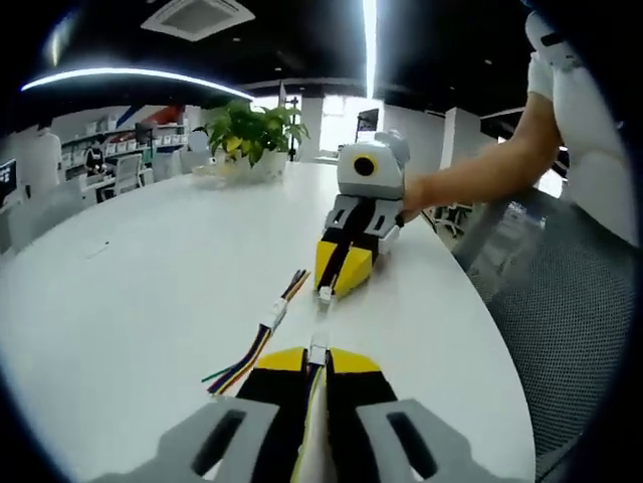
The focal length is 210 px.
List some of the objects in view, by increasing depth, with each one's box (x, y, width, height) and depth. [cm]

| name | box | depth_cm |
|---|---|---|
| multicolored wire harness | [201, 270, 109, 125] | 11.4 |
| green potted plant | [206, 100, 103, 78] | 57.7 |
| gray mesh office chair | [180, 151, 30, 23] | 118.8 |
| gray mesh office chair | [151, 153, 23, 29] | 147.8 |

